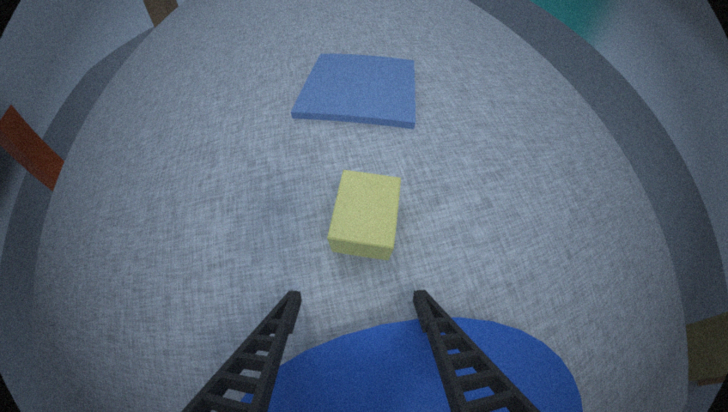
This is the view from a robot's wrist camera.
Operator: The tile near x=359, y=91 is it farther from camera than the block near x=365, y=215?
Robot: yep
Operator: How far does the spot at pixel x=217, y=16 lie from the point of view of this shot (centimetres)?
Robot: ~37.1 centimetres
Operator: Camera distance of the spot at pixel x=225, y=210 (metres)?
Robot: ~0.161 metres
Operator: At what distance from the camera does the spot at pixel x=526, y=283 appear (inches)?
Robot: ~5.5 inches
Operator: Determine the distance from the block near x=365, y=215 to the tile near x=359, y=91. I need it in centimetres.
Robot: ~13.2 centimetres
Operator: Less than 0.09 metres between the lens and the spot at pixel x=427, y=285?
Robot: nope
